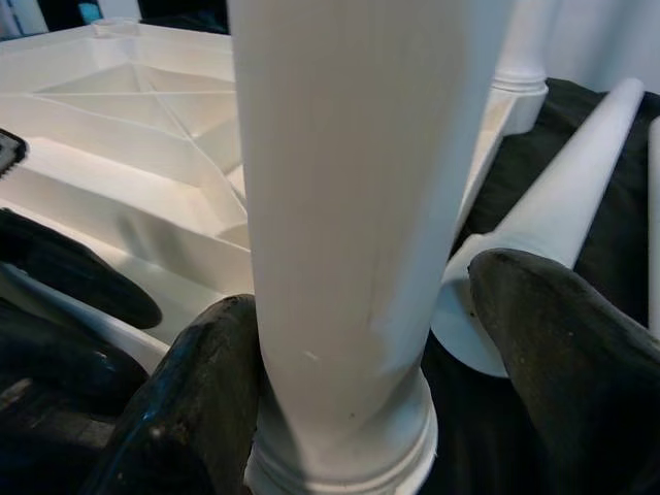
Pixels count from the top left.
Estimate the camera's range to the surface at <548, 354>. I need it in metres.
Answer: approximately 0.068 m
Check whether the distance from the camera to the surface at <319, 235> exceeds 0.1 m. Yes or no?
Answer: no
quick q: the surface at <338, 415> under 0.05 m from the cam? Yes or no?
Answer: no
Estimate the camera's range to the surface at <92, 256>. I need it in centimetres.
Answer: approximately 15.4 cm
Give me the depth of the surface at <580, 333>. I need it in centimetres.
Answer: approximately 6.4 cm
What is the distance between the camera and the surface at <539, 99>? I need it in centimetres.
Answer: approximately 35.0 cm
